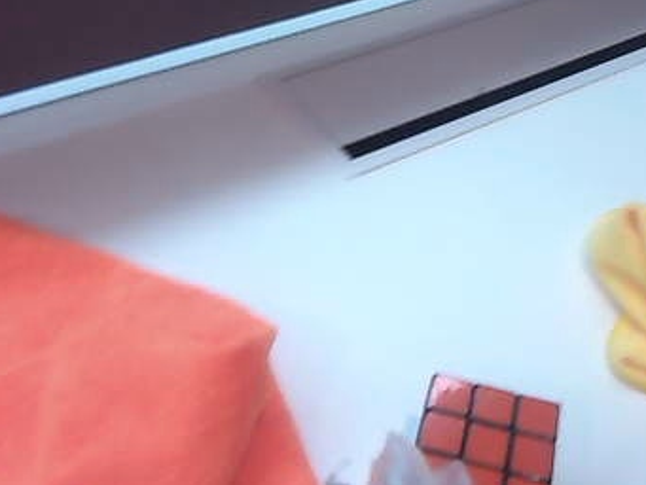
Prompt: I'm checking: the surface at (x=116, y=239) further than 0.3 m from the camera?
Response: yes

Prompt: Depth difference? the surface at (x=472, y=125) vs. the surface at (x=52, y=429). Measure in meters.
Response: 0.210

Prompt: How far away from the viewer does the surface at (x=288, y=368) sit? Measure in meters.
Response: 0.443

Prompt: I'm trying to figure out if the surface at (x=298, y=84) or the surface at (x=254, y=285) is closer to the camera. Which?
Response: surface at (x=254, y=285)

Prompt: What's the camera depth reading for the surface at (x=376, y=209)? Measure in meters.
Response: 0.521

